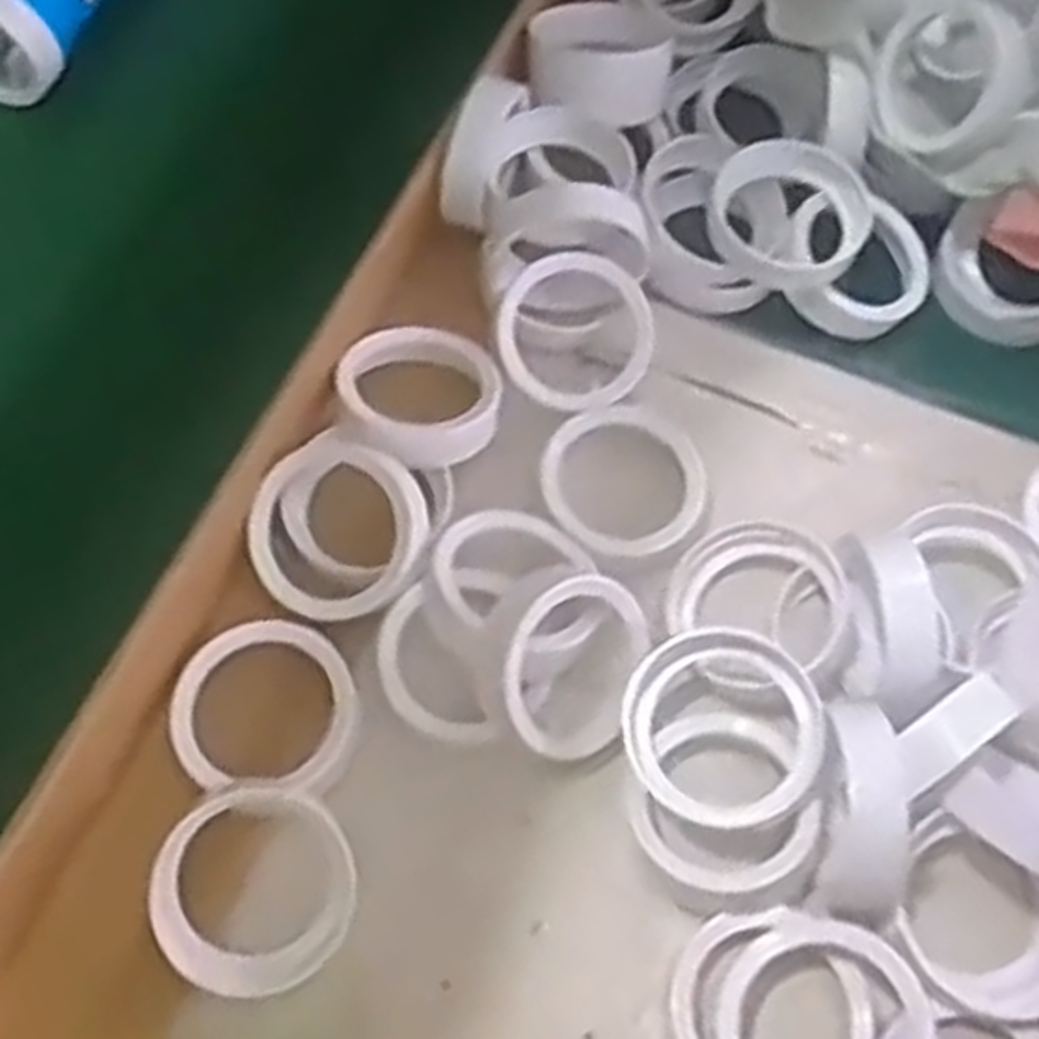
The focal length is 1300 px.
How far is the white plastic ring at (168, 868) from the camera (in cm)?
35.3
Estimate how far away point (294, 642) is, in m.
0.37
